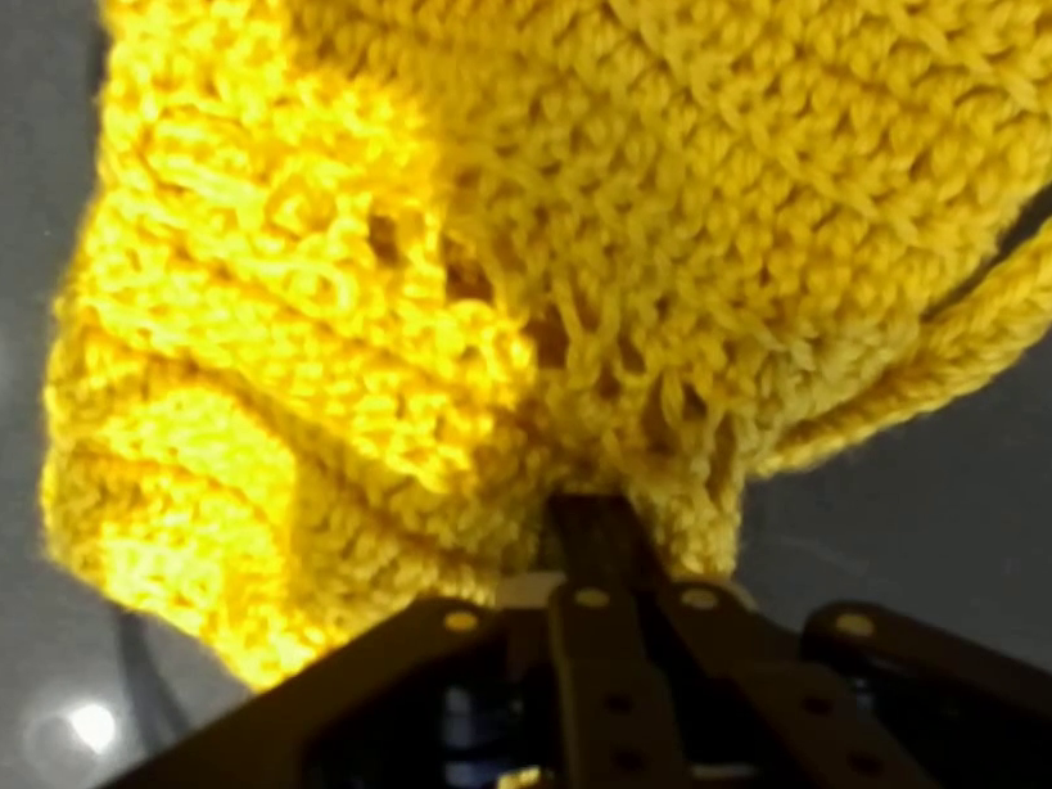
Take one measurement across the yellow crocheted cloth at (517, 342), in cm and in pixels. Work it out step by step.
True span ≈ 17.0 cm
Edges: (57, 342), (1032, 342)
Span in pixels = 1032 - 57 = 975 px
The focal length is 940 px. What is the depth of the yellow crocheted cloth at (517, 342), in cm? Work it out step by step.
Distance from the camera = focal length · true span / span in pixels = 940 · 17.0 / 975 = 16.4 cm
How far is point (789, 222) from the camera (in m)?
0.15
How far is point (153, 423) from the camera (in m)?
0.17
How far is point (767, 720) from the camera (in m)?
0.10
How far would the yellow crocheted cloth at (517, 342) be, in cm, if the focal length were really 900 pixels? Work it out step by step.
Distance from the camera = focal length · true span / span in pixels = 900 · 17.0 / 975 = 15.7 cm
